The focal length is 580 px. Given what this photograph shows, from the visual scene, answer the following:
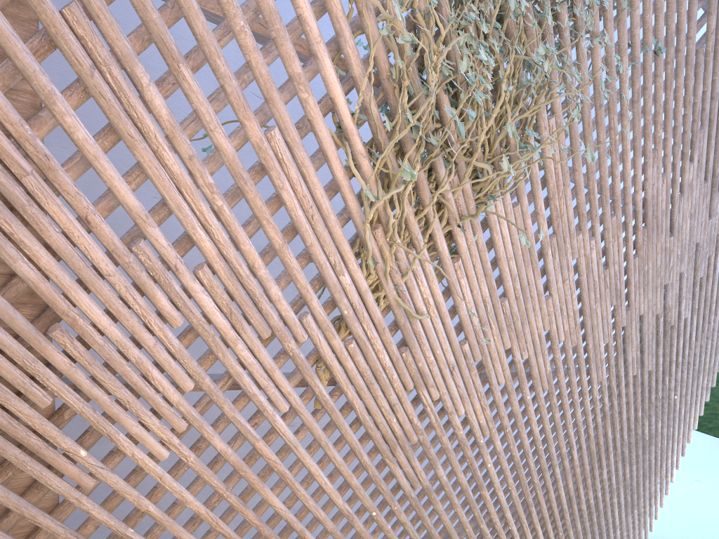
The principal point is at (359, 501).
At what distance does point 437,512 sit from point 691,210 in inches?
79.6

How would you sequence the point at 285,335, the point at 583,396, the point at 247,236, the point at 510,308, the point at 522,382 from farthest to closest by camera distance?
the point at 583,396, the point at 522,382, the point at 510,308, the point at 285,335, the point at 247,236

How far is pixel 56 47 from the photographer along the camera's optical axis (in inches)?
39.1

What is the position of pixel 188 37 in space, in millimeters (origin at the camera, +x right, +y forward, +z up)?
(-684, 2310, 1856)

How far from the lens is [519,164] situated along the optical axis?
170 cm

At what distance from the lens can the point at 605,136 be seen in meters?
2.08

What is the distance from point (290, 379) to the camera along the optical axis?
1.64m

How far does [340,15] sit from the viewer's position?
1.24m

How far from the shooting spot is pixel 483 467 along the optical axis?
8.46 feet

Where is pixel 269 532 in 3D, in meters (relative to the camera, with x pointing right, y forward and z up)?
(-0.27, 1.74, -0.09)

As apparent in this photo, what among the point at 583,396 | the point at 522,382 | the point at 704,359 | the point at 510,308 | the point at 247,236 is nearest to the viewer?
the point at 247,236

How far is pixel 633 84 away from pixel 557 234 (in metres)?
0.59

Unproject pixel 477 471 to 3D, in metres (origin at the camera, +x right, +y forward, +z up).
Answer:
(0.49, 2.43, 0.13)

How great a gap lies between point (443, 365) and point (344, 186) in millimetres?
715

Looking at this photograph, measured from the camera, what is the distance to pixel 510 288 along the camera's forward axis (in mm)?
2067

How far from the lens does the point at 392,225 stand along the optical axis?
5.16 feet

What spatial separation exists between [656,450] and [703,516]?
3.08 meters

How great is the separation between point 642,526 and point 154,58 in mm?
4233

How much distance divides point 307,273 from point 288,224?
169 cm

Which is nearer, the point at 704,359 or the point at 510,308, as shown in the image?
the point at 510,308

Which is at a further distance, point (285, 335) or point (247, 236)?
point (285, 335)

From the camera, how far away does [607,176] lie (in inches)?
86.4

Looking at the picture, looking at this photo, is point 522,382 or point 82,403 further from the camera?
point 522,382
